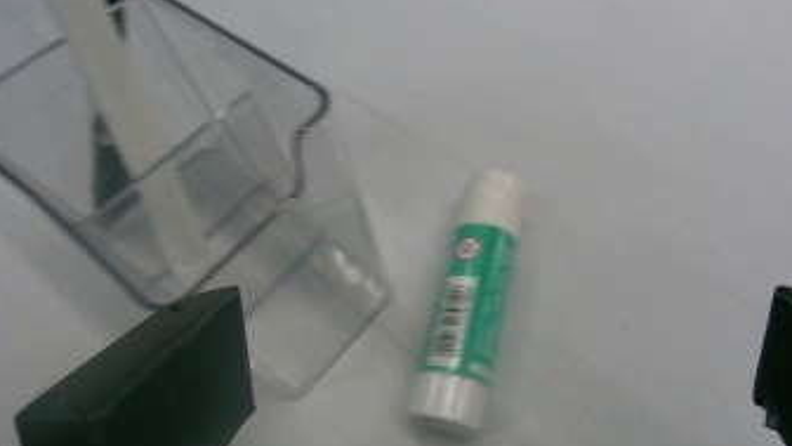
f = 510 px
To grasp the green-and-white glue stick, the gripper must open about 23 millimeters.
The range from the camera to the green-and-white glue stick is 163 millimeters.
